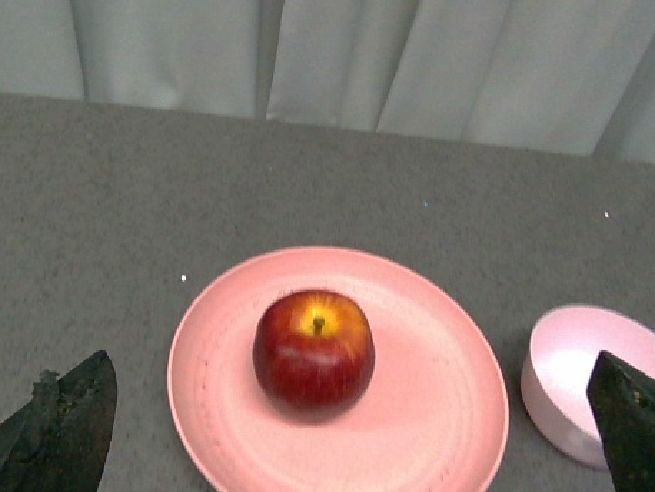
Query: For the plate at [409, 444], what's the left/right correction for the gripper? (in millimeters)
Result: right: 66 mm
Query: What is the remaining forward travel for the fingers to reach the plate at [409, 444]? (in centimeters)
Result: 18.9 cm
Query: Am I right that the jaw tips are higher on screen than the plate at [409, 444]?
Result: yes
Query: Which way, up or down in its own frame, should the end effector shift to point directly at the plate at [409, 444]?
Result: down
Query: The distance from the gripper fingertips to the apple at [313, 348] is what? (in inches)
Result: 9.3 in
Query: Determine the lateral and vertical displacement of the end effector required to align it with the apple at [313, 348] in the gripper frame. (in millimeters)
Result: right: 1 mm, down: 142 mm
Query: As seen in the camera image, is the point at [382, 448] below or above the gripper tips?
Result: below
